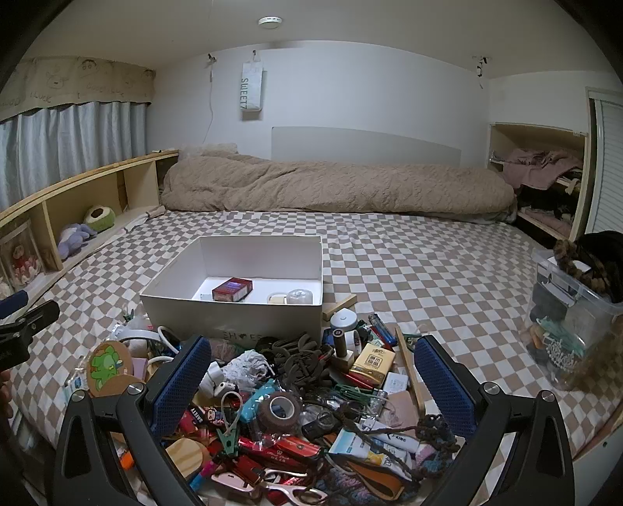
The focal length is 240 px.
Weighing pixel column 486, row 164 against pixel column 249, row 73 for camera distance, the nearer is pixel column 249, row 73.
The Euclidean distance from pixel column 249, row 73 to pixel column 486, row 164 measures 154.8 centimeters.
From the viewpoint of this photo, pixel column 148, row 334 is 28.5 centimeters away.
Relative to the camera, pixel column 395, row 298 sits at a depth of 53.4 centimeters.
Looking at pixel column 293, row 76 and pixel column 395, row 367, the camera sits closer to pixel column 395, row 367.
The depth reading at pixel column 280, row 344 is 32.6 centimeters.
